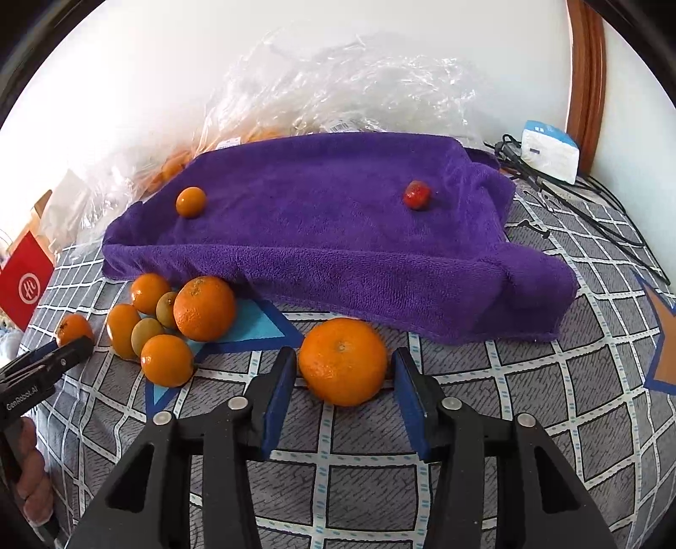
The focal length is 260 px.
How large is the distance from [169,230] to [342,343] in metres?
0.231

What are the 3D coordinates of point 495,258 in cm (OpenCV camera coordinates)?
(7.3, -1.4, 10.9)

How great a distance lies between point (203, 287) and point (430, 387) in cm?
12.5

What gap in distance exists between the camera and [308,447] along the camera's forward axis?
10.0 centimetres

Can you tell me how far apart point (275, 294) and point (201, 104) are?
457 mm

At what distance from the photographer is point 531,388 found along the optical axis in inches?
3.91

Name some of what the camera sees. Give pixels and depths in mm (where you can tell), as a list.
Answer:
- purple towel (330, 236): 185 mm
- red carton (25, 287)

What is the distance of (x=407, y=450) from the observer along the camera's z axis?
0.094m

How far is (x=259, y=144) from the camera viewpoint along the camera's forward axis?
0.909 ft

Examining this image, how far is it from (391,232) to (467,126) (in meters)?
0.264

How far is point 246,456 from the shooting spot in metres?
0.061

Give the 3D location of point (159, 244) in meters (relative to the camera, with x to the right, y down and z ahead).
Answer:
(-0.181, -0.043, 0.208)

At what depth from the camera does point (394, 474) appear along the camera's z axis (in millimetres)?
88

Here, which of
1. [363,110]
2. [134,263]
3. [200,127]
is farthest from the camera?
[200,127]

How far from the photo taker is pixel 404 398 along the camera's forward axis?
0.092 m

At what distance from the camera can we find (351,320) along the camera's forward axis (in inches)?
4.60

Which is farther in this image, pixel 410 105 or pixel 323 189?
pixel 410 105

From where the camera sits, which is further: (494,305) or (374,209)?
(374,209)
